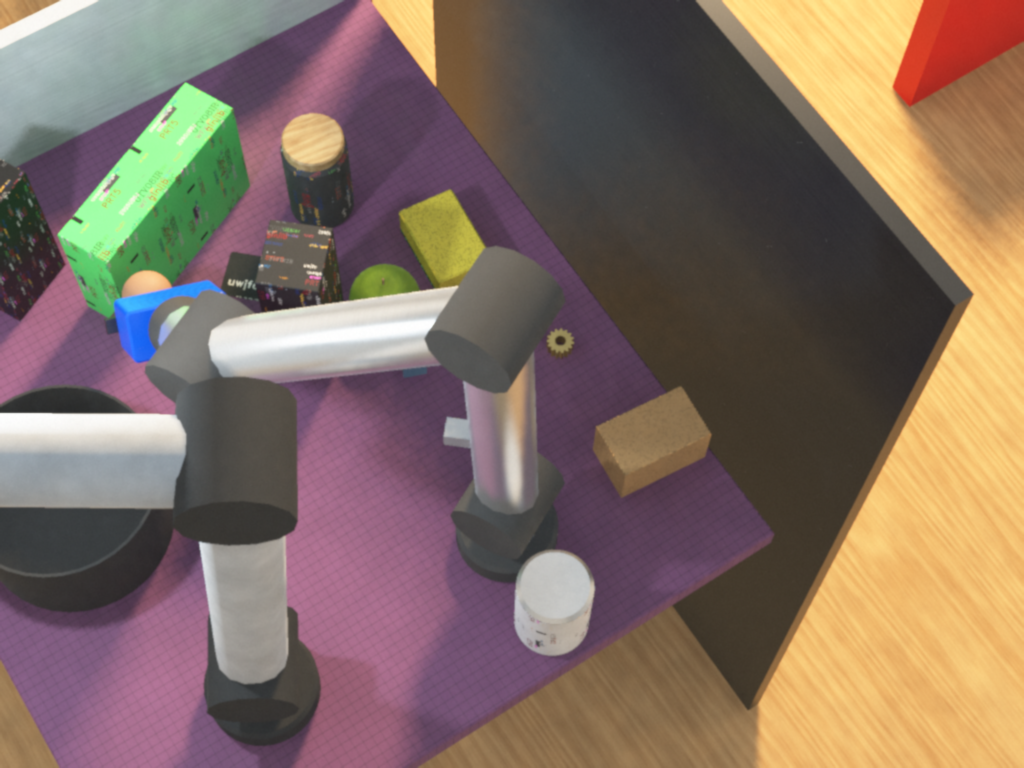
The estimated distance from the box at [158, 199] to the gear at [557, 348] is 0.44 m.
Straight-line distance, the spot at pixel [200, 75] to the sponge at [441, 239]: 0.37 m.
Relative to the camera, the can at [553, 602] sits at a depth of 1.67 m.
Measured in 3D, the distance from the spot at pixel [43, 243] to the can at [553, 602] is 0.67 m.
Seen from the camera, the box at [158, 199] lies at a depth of 1.80 m.
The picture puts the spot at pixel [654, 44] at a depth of 1.73 m.
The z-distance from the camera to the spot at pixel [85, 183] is 1.99 m.
